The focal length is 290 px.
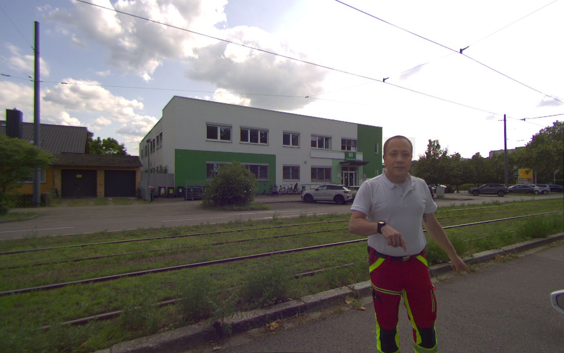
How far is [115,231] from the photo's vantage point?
8.08 metres

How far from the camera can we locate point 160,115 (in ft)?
107

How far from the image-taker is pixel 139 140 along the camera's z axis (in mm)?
51843

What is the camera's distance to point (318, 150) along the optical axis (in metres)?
36.4

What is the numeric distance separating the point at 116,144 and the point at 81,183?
21030 mm

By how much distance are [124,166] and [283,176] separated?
53.4ft

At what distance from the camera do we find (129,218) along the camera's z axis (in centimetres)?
1229

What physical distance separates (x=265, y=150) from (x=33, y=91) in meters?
19.9

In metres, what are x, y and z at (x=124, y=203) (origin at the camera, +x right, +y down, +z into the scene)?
(-10.98, 1.62, 19.90)

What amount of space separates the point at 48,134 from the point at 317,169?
28746mm

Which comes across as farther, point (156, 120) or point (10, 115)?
point (156, 120)

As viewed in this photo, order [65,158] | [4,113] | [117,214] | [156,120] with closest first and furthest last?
[117,214], [65,158], [4,113], [156,120]

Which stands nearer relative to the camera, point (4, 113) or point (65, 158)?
point (65, 158)

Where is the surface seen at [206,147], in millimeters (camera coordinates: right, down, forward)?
(-7747, -2973, 28894)

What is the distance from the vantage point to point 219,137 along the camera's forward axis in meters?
34.9

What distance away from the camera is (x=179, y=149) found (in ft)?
90.1

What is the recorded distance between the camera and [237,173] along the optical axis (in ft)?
64.7

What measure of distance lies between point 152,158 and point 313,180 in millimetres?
21388

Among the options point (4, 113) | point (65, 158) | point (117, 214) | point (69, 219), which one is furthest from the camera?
point (4, 113)

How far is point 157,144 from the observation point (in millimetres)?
34641

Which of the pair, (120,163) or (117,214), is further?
(120,163)

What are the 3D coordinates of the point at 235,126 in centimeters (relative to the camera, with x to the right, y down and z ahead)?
(-518, -525, 3054)

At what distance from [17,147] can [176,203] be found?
28.6 feet
